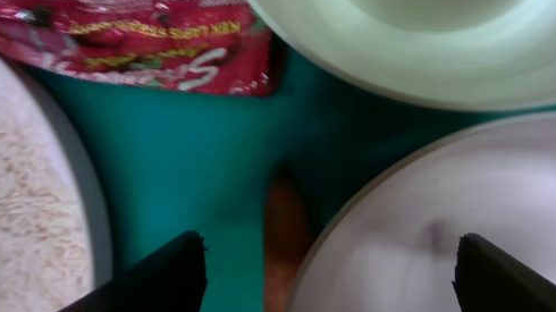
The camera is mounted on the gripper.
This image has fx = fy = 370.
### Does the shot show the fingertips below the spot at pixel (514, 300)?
No.

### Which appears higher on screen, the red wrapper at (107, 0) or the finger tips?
The red wrapper at (107, 0) is higher in the picture.

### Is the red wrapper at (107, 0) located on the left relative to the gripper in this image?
yes

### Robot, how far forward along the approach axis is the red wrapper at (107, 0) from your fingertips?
Estimated 0.053 m.

